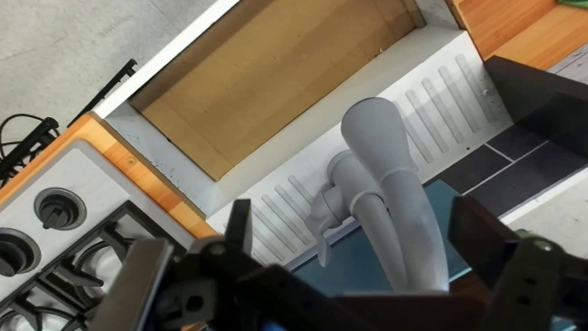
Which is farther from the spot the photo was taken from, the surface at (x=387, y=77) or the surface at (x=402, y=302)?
the surface at (x=387, y=77)

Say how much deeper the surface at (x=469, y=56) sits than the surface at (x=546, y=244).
239 millimeters

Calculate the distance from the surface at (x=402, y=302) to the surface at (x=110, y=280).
388 millimeters

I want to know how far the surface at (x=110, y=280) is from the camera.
394 millimeters

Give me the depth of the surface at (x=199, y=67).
421 millimeters

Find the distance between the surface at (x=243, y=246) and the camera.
124 millimeters

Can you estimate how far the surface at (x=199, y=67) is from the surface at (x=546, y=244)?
384 millimeters

